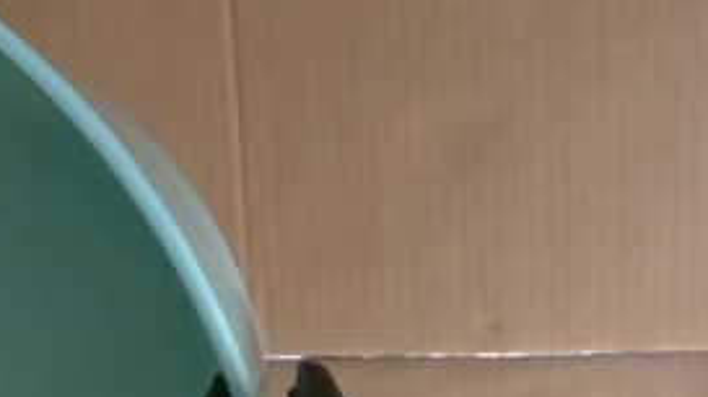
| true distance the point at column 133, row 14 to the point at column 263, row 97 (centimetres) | 6 |
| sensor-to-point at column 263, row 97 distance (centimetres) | 32 |
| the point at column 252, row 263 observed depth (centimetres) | 33 |
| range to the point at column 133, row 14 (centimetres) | 31 |
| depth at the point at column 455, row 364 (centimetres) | 34 |
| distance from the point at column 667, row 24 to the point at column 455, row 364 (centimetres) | 15 |
